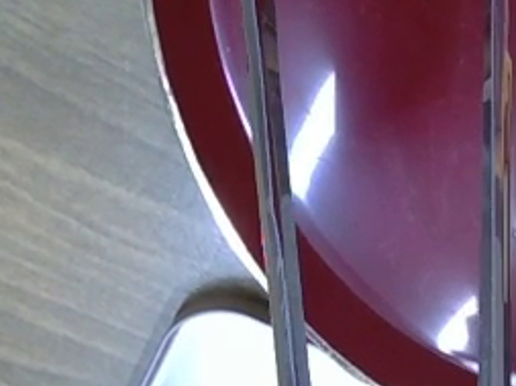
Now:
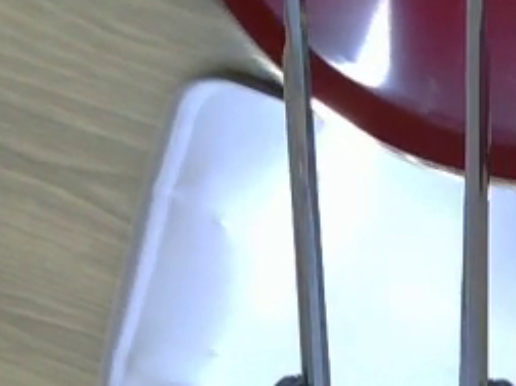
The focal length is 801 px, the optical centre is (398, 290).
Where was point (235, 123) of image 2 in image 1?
[235, 344]
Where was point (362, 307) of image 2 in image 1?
out of view
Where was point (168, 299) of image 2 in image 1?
out of view
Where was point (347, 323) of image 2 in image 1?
out of view
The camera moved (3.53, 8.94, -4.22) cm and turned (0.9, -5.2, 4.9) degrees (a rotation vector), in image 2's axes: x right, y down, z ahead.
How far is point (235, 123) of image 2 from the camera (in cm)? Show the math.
Same point in image 1: (235, 344)
Lens distortion: small
Without the rotation = (235, 344) rotated by (-0.9, 5.2, -4.9) degrees = (315, 366)
Parallax in y = 366 − 123 = 243 px
Pixels from centre = 366 − 290 = 76 px
Depth = (focal length × move down − pixels from centre × move ahead) ÷ parallax = (801 × 8.94 − 76 × (-4.22)) ÷ 243 = (7160.94 − (-320.72)) ÷ 243 = 7481.66 ÷ 243 = 30.8 cm
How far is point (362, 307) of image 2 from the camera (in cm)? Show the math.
Same point in image 1: out of view, so can't triangulate
Depth by eye ≈ 33.6 cm
